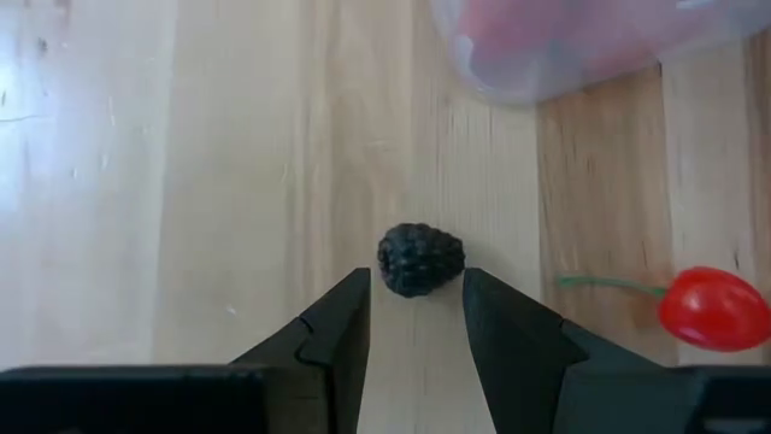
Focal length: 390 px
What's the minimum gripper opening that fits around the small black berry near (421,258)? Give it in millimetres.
~27 millimetres
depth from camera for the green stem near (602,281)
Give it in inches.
~5.0 inches
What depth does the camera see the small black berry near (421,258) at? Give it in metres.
~0.120 metres
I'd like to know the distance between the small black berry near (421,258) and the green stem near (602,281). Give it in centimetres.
~6.1 centimetres
